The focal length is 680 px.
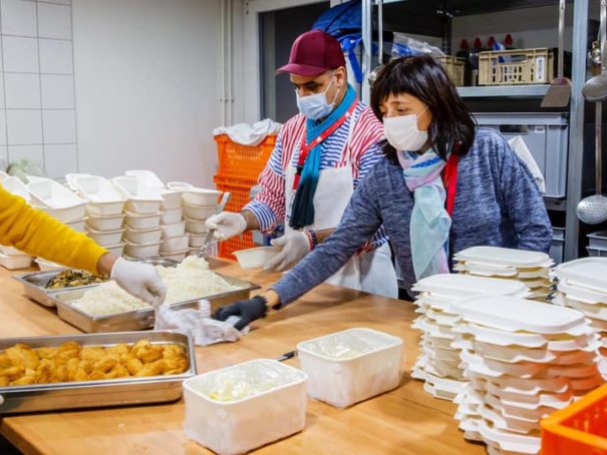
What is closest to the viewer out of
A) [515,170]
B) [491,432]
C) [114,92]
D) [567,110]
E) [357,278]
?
[491,432]

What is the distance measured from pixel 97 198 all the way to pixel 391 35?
1984 millimetres

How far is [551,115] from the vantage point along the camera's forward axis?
303 cm

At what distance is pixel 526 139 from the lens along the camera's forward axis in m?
3.13

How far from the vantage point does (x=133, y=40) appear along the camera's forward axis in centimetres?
481

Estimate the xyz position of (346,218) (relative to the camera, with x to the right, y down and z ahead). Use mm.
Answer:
(142, -28, 2242)

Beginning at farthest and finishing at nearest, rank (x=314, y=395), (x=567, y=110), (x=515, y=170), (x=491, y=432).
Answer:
1. (x=567, y=110)
2. (x=515, y=170)
3. (x=314, y=395)
4. (x=491, y=432)

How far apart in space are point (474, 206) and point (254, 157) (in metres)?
2.54

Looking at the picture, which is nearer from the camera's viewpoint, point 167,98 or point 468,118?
point 468,118

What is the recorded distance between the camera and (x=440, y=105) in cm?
206

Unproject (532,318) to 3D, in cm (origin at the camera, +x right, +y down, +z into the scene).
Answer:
(38, 15, 113)

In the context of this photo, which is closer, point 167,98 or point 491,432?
point 491,432

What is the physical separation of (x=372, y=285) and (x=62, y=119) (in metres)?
2.86

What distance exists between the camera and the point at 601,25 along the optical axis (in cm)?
271

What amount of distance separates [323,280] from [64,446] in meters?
1.09

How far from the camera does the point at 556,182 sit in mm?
3062

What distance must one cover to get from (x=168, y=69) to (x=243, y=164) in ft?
3.70

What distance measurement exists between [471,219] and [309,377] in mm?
840

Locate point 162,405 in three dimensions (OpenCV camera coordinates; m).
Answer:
(-0.31, 0.39, 1.48)

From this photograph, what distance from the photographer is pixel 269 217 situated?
2903 mm

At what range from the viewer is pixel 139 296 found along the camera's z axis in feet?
6.36

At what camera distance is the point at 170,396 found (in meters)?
1.48

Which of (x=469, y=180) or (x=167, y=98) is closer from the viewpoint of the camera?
(x=469, y=180)
